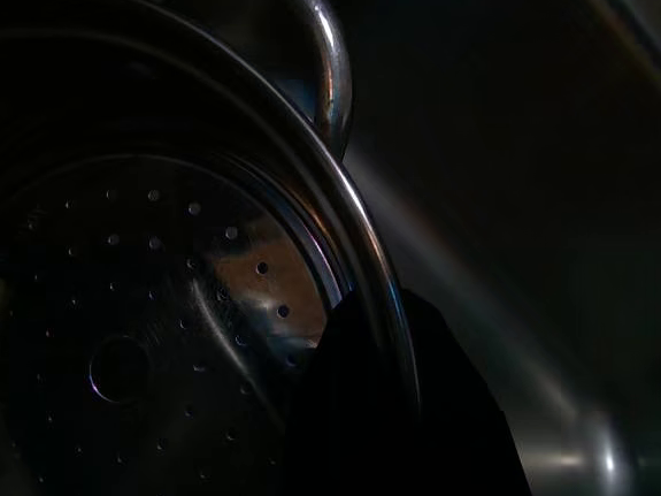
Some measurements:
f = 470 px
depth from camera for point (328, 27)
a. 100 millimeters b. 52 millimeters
a
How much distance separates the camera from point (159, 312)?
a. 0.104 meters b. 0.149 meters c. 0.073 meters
b
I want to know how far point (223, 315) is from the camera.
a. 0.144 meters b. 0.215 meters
a
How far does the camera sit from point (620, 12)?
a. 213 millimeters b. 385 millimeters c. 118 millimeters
a
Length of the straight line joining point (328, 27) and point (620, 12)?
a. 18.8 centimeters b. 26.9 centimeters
a
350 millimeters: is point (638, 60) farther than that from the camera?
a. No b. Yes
a
